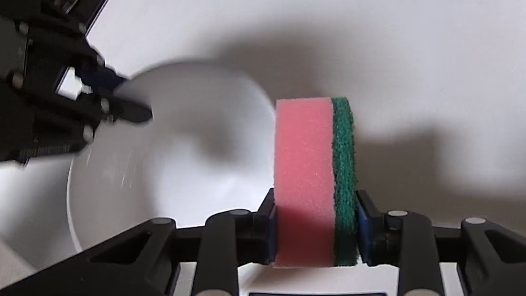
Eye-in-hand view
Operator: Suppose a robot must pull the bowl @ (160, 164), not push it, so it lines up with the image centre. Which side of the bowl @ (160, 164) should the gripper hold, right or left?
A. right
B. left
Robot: A
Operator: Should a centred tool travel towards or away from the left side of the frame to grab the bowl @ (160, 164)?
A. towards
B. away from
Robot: A
